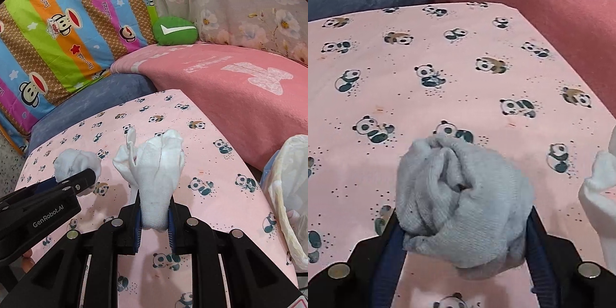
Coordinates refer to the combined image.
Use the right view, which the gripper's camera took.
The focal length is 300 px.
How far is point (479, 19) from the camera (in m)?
0.389
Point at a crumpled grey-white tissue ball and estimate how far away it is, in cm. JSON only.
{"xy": [462, 203], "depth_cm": 8.9}
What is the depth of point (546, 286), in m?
0.078
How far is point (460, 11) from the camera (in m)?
0.400
